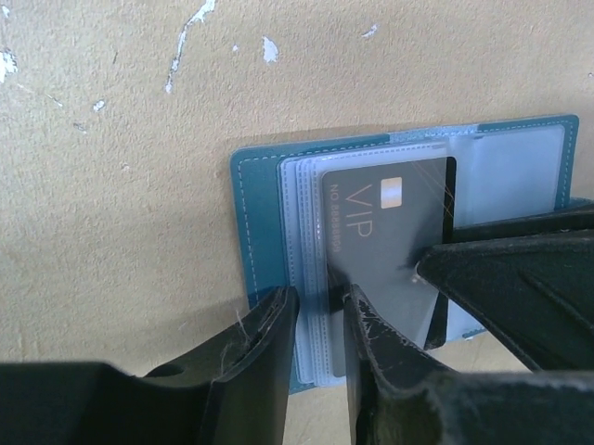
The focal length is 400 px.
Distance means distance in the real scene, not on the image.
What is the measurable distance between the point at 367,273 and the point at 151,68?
10.2 cm

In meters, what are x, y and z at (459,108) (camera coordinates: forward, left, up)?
(0.156, -0.066, 0.046)

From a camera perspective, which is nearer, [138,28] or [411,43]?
[138,28]

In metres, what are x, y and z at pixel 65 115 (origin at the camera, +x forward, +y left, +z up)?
(0.119, 0.064, 0.030)

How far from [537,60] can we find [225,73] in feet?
0.435

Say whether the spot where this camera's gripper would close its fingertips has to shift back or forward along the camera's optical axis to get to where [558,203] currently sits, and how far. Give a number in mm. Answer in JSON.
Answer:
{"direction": "forward", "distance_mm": 32}

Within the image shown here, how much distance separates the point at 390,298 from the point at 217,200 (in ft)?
0.259

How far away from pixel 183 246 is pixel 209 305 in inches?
0.98

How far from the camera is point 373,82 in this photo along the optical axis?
14.3cm

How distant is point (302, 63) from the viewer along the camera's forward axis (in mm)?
134

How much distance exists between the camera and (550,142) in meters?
0.168

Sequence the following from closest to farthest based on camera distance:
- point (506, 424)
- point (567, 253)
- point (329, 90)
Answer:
point (506, 424)
point (567, 253)
point (329, 90)

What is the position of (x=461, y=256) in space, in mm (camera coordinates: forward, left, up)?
(136, -59, -12)

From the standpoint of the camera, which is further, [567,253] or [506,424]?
[567,253]

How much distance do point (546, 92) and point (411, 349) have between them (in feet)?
0.489

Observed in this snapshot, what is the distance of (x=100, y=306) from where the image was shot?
0.137m

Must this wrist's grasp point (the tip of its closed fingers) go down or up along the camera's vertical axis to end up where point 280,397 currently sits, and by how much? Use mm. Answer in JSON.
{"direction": "down", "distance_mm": 18}

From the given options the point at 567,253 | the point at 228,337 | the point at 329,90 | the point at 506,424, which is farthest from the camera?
the point at 329,90

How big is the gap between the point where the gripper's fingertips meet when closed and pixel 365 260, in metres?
0.023

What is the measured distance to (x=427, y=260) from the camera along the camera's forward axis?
148 mm

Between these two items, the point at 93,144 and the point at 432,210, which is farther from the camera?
the point at 432,210

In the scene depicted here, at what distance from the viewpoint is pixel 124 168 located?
0.127 meters

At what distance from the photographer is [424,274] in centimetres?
15.0

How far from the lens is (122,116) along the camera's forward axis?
0.123m

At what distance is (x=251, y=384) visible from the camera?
68 mm

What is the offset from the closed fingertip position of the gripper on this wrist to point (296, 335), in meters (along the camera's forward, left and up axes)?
(0.012, 0.008, -0.019)
